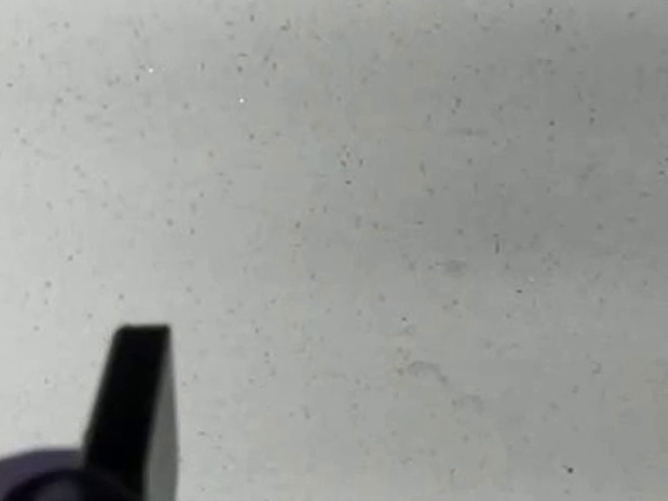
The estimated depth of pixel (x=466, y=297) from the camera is 635 millimetres.
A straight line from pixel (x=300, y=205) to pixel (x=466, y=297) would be 97 millimetres long.
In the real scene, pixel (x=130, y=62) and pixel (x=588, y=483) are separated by 329 millimetres, point to point.
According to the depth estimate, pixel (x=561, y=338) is 641 millimetres from the camera.
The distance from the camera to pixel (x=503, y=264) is 625 millimetres.
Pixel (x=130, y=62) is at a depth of 592 millimetres.
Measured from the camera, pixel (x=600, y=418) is 659 millimetres away.
